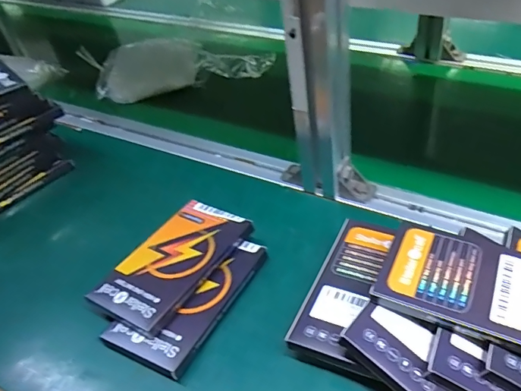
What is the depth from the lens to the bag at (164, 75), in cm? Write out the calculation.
Edges: (98, 75), (275, 56)
Physical size across the line of sight ≈ 27.9 cm
Size in the image = sqrt((275 - 98)^2 + (75 - 56)^2) = 178 px
Focal length ≈ 420 px
Distance from the camera = focal length * physical size / size in the image = 420 * 27.9 / 178 = 65.8 cm
